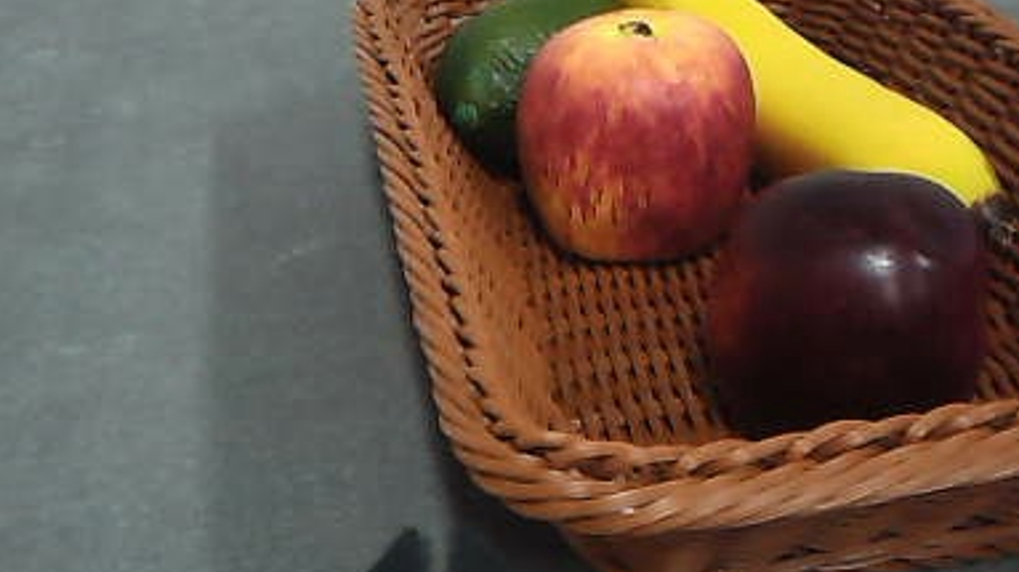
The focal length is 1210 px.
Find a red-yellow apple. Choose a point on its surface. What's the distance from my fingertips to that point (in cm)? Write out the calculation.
Where the fingertips would meet: pixel (450, 563), depth: about 12.3 cm
Red-yellow apple: pixel (637, 113), depth: about 32.5 cm
Forward = object depth - fingertip depth = 32.5 - 12.3 = 20.2 cm
Right of the fingertips: about 5.2 cm
Down from the fingertips: about -7.3 cm
Total distance = sqrt(forward^2 + right^2 + down^2) = sqrt(20.2^2 + 5.2^2 + (-7.3)^2) = 22.1 cm
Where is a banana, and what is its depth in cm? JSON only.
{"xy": [826, 113], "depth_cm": 35.4}
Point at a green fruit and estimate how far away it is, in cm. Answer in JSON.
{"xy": [482, 70], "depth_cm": 39.0}
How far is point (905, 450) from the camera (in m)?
0.213
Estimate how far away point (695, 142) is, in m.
0.329
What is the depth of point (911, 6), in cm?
39.9
